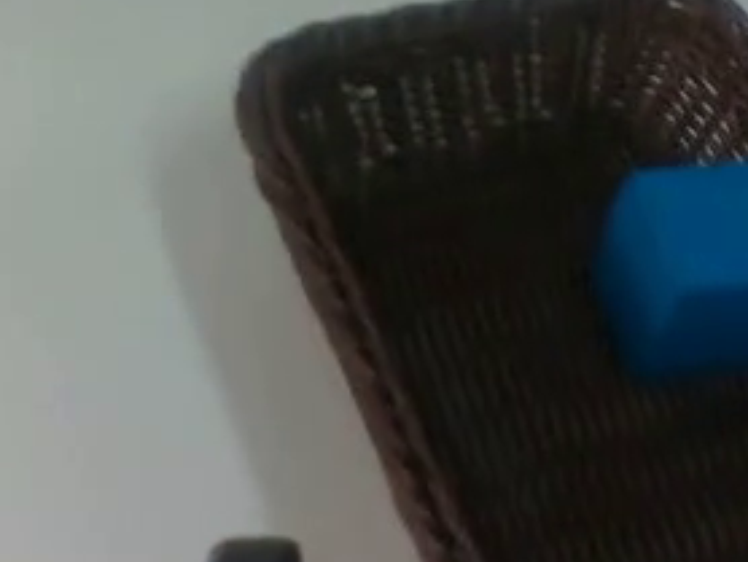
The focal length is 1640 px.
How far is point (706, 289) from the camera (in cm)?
51.0
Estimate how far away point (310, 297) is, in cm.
49.8
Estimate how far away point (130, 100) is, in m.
0.635
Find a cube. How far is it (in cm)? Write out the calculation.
Location: (703, 267)
Edges: (696, 165), (715, 377)
Apparent size = sqrt((715 - 696)^2 + (377 - 165)^2) = 213 px
Real size ≈ 7.0 cm
Distance = focal length * real size / apparent size = 1640 * 7.0 / 213 = 53.9 cm
